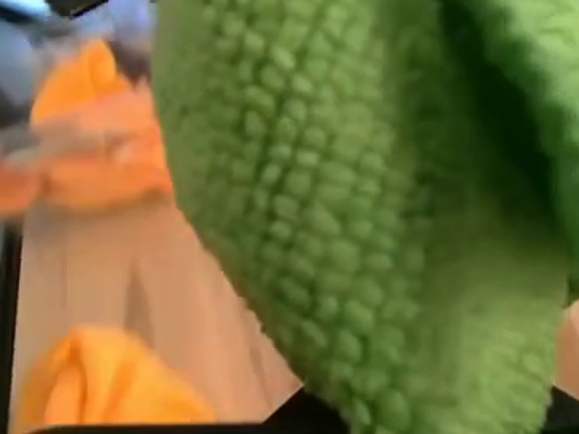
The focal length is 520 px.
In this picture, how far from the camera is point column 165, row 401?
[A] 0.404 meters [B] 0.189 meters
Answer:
[A] 0.404 meters
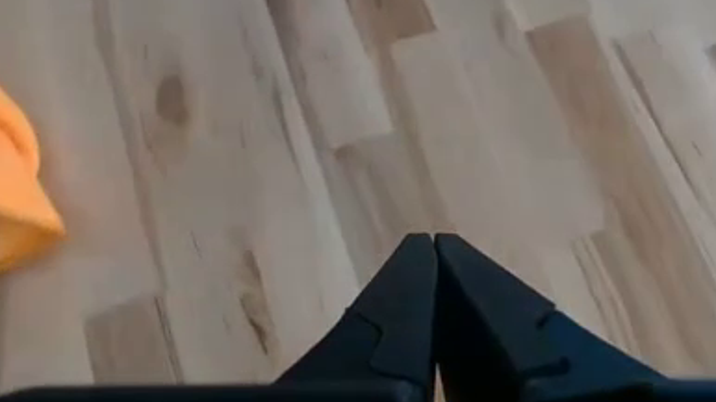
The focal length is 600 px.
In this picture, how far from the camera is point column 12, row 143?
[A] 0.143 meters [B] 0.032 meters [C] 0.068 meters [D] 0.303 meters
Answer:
[D] 0.303 meters
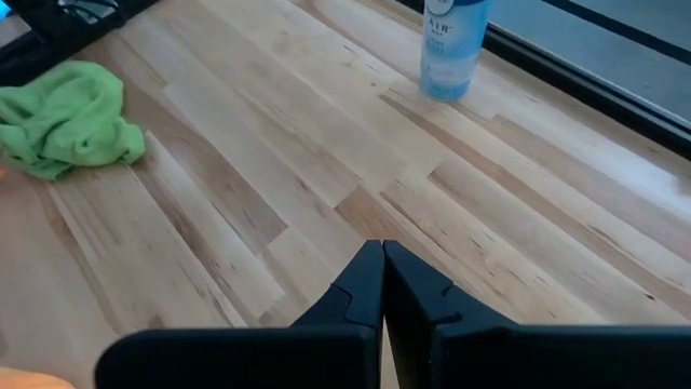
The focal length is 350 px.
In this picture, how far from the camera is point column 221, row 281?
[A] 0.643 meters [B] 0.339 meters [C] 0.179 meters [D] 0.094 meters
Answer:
[B] 0.339 meters
